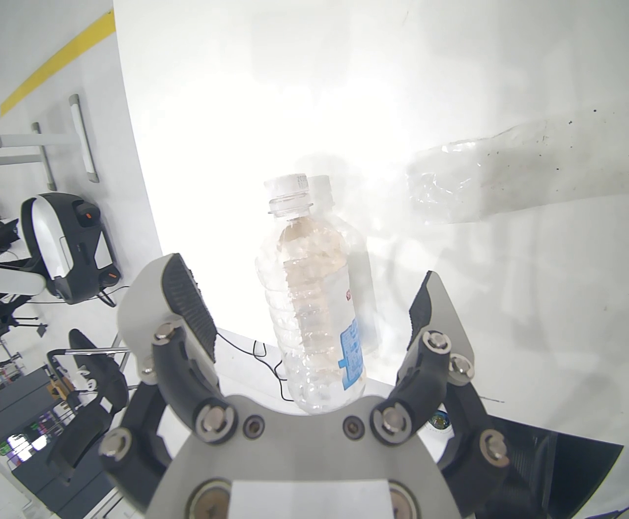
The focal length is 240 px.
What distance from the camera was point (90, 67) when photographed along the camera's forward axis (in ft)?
3.422

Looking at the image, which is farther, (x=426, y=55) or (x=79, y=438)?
(x=79, y=438)

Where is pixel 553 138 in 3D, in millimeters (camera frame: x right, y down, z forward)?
(187, -94, 161)

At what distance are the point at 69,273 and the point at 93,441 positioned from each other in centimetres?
92.9

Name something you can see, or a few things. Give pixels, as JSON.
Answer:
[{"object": "clear water bottle", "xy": [315, 304]}, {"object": "white table", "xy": [295, 97]}]

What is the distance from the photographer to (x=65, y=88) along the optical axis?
1.170m

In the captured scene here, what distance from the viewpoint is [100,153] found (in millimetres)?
1224

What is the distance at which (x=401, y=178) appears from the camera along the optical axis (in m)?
0.223

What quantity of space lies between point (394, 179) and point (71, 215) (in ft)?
5.950

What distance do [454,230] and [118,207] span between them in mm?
1680

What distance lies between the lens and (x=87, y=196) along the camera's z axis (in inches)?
55.75

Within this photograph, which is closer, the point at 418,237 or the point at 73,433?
the point at 418,237

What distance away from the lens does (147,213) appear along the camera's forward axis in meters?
1.237

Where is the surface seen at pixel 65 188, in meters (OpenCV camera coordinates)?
(-1.663, -0.502, 1.506)

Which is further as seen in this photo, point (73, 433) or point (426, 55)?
point (73, 433)

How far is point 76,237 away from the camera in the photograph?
130.4cm

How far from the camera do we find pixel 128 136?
1.098 meters

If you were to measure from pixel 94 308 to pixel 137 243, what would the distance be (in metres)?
1.071
